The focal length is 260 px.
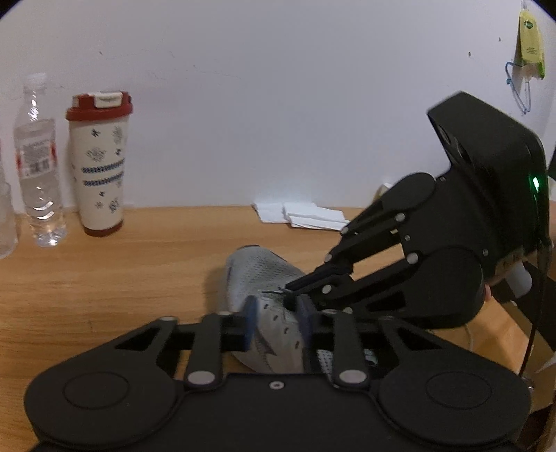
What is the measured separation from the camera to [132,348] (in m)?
0.073

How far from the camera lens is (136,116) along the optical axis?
0.291m

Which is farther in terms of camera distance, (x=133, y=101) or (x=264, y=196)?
(x=264, y=196)

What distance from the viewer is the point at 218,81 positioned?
310mm

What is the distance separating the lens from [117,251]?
28.7cm

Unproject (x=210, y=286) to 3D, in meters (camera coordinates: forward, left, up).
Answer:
(0.287, 0.077, -0.057)

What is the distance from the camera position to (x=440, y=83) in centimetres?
43.6

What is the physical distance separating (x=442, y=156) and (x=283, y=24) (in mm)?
551

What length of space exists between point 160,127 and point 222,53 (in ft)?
0.440

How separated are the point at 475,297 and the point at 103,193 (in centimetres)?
36.4

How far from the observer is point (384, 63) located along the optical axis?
37.1 centimetres

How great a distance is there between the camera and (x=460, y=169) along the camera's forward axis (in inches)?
5.21

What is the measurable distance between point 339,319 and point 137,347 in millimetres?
75

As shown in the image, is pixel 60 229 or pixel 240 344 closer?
pixel 240 344

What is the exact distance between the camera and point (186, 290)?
0.895 ft

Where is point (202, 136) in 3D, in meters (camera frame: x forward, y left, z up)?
(0.351, 0.111, 0.147)

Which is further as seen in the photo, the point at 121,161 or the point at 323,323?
the point at 121,161
